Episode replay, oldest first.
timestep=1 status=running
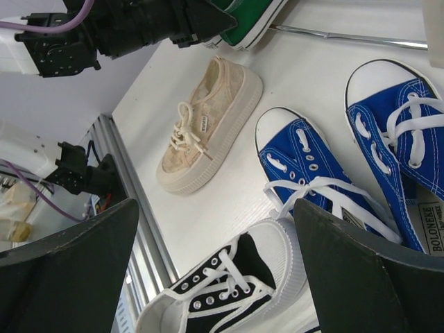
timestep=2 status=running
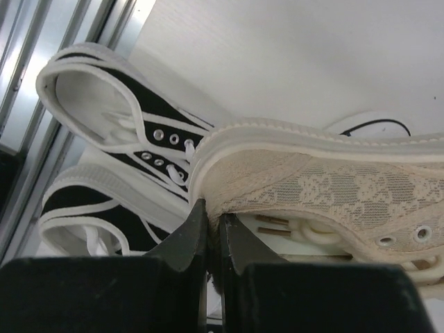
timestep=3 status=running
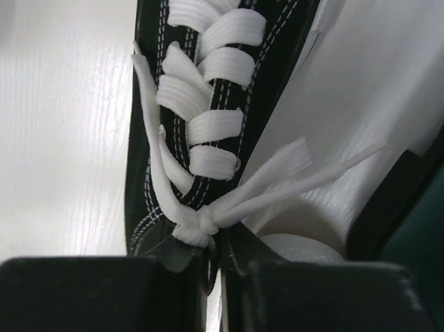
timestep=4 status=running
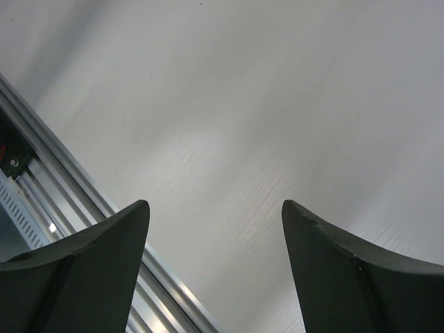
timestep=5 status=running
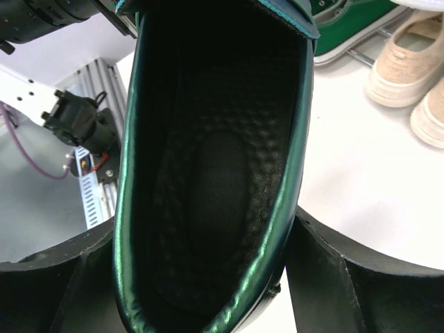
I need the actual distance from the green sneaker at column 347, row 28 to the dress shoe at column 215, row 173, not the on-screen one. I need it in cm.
42 centimetres.
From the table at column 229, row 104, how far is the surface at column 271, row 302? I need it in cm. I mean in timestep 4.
25 centimetres.
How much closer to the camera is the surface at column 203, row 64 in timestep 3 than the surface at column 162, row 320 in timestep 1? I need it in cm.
25 centimetres.
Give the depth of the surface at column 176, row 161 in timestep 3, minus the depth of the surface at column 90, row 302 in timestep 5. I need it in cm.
4 centimetres.
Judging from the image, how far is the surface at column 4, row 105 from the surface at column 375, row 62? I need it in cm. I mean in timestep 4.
63 centimetres.
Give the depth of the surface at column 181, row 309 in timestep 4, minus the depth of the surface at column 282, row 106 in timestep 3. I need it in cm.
20 centimetres.
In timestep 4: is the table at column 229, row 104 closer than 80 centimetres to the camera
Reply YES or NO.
YES.
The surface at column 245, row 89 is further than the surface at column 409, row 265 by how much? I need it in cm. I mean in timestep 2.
16 centimetres.
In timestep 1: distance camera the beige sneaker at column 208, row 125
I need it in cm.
42 centimetres.
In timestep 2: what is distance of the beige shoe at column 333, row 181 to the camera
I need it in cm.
12 centimetres.
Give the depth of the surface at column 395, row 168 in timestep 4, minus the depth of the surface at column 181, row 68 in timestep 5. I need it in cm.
12 centimetres.
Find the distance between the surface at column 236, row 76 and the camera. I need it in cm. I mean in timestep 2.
29 centimetres.
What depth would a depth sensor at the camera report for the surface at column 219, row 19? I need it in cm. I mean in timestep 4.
37 centimetres.
